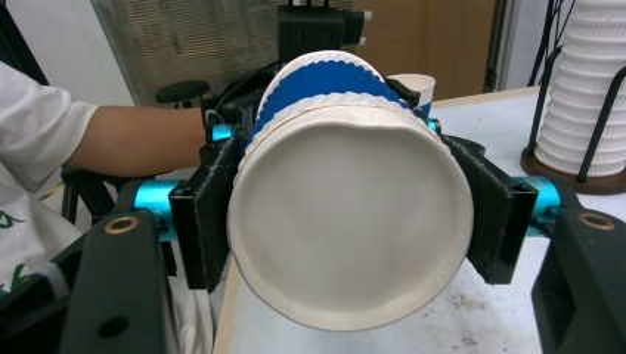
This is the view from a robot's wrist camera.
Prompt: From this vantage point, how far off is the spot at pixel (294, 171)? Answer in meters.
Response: approx. 0.075 m

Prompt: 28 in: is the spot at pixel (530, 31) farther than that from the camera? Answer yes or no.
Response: yes

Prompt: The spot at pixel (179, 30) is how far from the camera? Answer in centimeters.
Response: approx. 168.1 cm

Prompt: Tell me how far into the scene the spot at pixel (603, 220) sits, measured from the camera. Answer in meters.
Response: approx. 0.066 m

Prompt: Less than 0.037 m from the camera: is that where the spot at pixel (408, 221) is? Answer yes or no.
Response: no

